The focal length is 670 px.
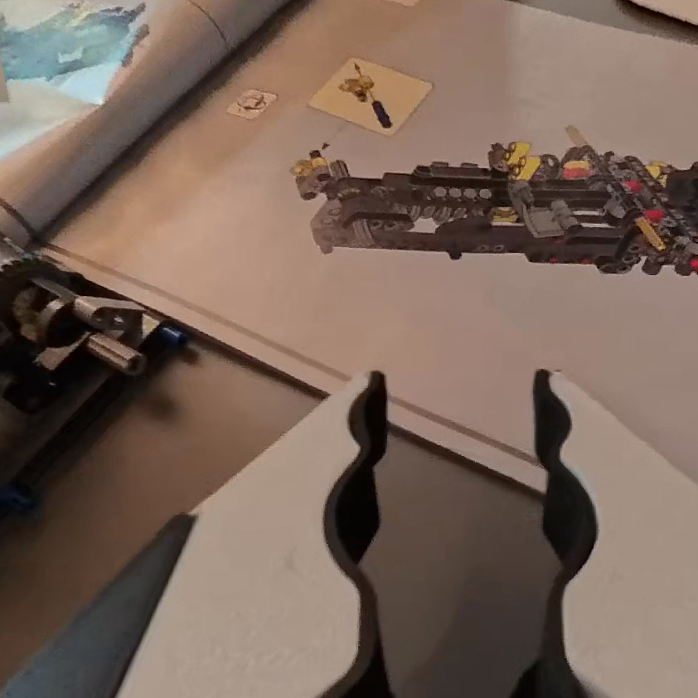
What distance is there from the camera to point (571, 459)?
0.324 feet

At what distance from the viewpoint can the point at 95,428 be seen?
0.217 meters

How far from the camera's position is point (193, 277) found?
0.789ft

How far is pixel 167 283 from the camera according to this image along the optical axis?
0.791 feet

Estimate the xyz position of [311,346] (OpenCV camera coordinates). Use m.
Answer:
(-0.010, 0.001, 0.214)

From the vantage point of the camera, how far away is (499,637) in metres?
0.151

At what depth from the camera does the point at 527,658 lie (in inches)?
5.76

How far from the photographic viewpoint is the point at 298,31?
31.1 cm

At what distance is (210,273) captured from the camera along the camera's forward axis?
24.0 centimetres

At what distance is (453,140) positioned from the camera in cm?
25.5
